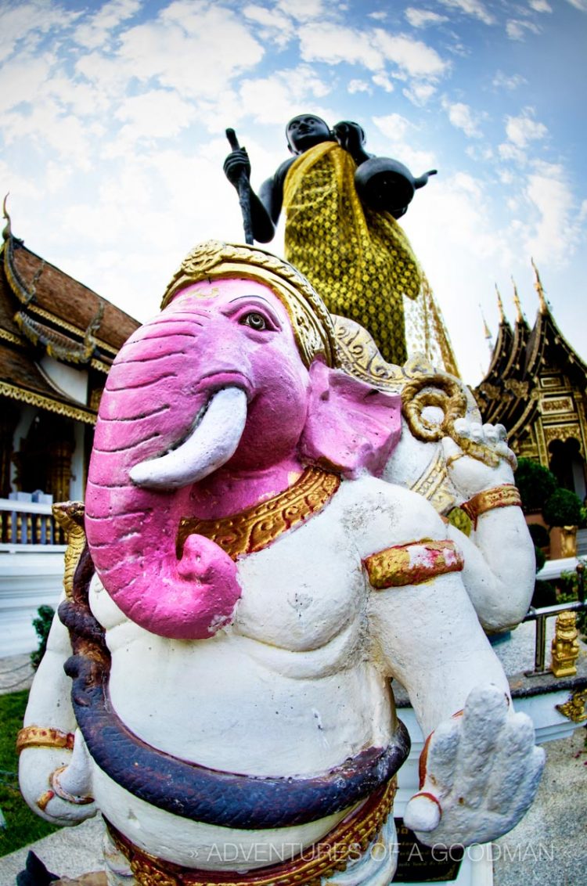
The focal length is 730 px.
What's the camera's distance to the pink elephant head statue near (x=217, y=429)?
roughly 98.9 centimetres
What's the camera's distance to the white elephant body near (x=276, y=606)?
roughly 102.3 centimetres
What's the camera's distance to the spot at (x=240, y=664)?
roughly 103.0 centimetres
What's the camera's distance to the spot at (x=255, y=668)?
roughly 102.7 centimetres
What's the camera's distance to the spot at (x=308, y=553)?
roughly 106.0 centimetres
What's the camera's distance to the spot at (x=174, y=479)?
roughly 95.6 centimetres
